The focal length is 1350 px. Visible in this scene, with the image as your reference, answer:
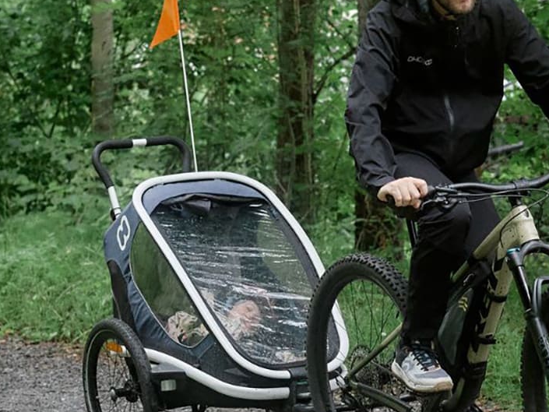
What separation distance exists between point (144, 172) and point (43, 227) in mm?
1036

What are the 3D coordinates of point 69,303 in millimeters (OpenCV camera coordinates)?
(-1351, 642, 8907)

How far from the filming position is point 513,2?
458cm

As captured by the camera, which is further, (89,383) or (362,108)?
(89,383)

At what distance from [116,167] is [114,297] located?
564 cm

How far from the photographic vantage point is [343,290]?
4990 millimetres

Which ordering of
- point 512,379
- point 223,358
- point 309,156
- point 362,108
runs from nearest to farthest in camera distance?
point 362,108
point 223,358
point 512,379
point 309,156

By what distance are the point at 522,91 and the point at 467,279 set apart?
4.89 m

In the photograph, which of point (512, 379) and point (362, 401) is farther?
point (512, 379)

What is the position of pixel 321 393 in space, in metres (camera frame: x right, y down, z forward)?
(0.18, 0.70, 5.04)

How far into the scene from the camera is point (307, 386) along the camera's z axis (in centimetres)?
519

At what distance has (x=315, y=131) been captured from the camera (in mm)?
10354

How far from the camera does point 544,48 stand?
456cm

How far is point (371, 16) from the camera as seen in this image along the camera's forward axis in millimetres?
4544

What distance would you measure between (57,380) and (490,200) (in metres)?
3.49

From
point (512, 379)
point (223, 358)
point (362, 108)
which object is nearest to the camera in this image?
point (362, 108)

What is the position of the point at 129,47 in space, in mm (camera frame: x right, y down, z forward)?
(-1402, -1530, 13049)

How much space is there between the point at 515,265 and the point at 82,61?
961 centimetres

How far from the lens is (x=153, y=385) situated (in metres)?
5.24

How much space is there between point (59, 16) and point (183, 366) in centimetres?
848

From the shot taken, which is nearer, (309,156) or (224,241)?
(224,241)

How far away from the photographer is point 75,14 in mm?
13228

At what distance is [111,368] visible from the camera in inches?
226
